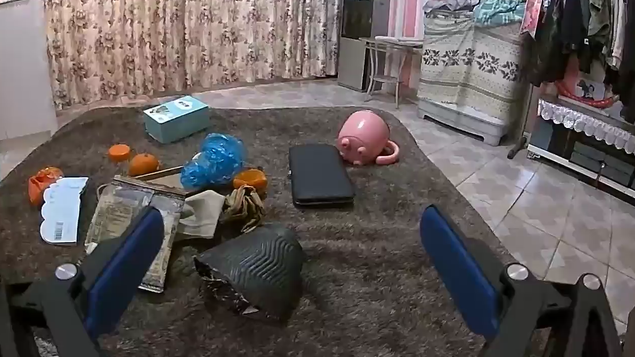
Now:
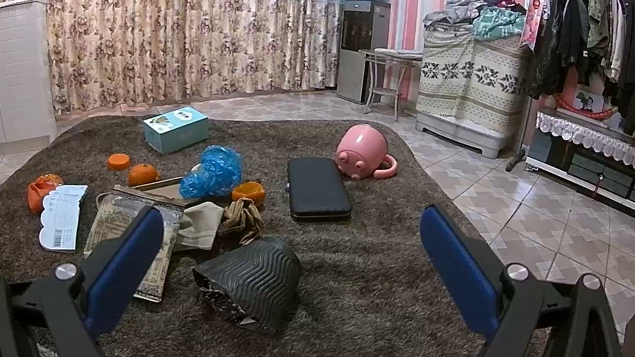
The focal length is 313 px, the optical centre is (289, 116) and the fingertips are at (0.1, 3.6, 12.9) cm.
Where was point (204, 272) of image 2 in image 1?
[206, 261]
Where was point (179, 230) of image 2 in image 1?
[180, 219]
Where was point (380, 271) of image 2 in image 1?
[384, 258]
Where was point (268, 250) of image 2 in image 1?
[270, 237]
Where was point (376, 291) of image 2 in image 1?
[380, 277]
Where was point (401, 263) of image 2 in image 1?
[405, 249]
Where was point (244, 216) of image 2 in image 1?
[246, 204]
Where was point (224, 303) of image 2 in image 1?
[227, 292]
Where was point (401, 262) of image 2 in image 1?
[405, 248]
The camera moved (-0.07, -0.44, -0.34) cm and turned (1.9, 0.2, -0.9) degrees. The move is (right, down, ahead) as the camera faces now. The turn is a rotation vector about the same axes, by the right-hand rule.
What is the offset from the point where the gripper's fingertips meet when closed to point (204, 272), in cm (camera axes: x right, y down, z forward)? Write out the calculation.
Match in image 1: (206, 261)
Lens distortion: too large to triangulate
Depth ≈ 22.9 cm
Right of the camera ≈ -7.0 cm
Down from the camera ≈ 13.0 cm
From the fingertips = (right, down, depth) - fingertips = (-7.0, 13.0, 22.9) - (0.1, 3.6, 12.9) = (-7.1, 9.4, 10.0) cm
Between the fingers? no
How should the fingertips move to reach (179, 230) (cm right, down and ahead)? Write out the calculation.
Match in image 1: (180, 219)
Lens distortion: too large to triangulate
Depth ≈ 31.5 cm
Right of the camera ≈ -12.2 cm
Down from the camera ≈ 12.6 cm
From the fingertips = (right, down, depth) - fingertips = (-12.2, 12.6, 31.5) - (0.1, 3.6, 12.9) = (-12.3, 9.0, 18.6) cm
Between the fingers? no
